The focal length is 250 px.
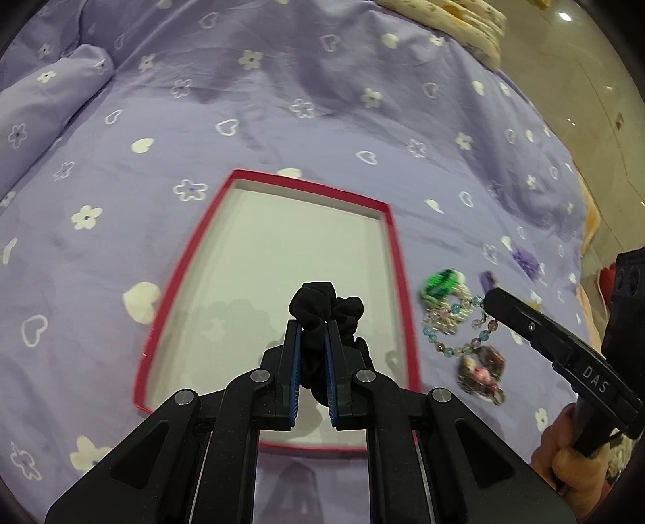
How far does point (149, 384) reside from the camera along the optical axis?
142 millimetres

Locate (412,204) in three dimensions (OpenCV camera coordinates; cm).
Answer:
(16.3, -9.7, 36.9)

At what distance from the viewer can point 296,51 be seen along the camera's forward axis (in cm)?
32.5

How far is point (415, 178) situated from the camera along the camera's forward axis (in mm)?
408

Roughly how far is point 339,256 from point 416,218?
0.531 feet

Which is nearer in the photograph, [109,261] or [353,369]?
[353,369]

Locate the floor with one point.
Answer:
[585,100]

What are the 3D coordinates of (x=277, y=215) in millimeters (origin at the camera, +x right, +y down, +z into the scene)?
(-41, -60, 294)

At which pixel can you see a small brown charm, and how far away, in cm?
(481,370), 21.4 cm

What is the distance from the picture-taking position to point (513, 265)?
375 mm

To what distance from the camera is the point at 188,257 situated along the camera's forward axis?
20.8 cm

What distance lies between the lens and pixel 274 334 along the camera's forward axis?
0.677 feet

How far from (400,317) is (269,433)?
16.0 cm

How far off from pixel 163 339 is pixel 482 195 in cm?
64.4

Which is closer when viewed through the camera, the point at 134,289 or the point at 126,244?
the point at 134,289

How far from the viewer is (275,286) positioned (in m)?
0.235

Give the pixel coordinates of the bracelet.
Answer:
(447, 346)

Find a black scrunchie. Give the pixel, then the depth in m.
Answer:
[327,301], 0.124 m

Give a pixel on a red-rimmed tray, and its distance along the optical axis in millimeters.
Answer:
[398,257], 264 millimeters

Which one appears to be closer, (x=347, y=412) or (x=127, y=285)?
(x=347, y=412)

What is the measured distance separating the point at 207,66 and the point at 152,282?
400 mm

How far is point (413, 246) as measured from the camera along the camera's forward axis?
1.055 feet
